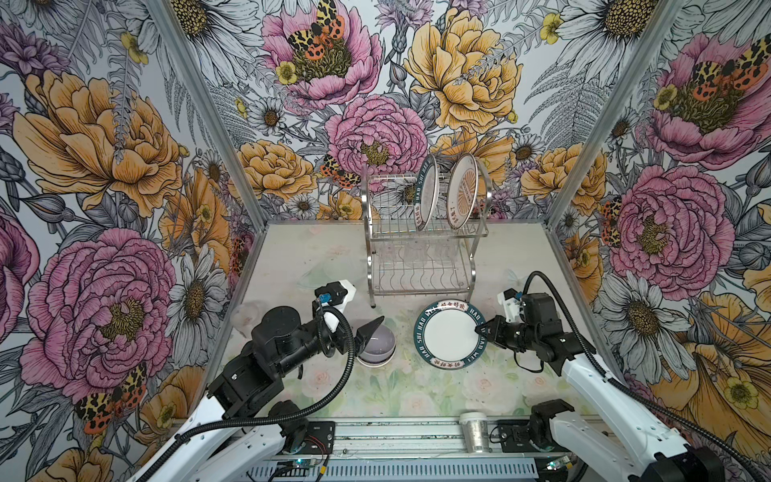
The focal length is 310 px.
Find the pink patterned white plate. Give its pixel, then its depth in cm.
(460, 201), 85.8 cm
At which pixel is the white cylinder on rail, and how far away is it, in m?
(475, 432), 0.722 m
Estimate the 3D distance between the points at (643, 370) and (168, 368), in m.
1.241
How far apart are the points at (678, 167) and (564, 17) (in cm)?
46.8
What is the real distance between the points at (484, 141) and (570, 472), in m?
0.943
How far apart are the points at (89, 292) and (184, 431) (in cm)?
34.7
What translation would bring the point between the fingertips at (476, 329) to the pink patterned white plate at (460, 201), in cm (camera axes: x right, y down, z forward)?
-3.5, -34.9, 3.3
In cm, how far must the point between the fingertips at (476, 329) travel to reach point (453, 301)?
10.1
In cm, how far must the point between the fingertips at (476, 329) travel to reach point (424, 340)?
14.4
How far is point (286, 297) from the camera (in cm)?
102.5
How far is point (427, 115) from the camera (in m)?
0.957
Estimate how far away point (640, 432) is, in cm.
43.6
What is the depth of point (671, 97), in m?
0.750
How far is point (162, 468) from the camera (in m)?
0.415
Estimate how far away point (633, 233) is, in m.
0.861
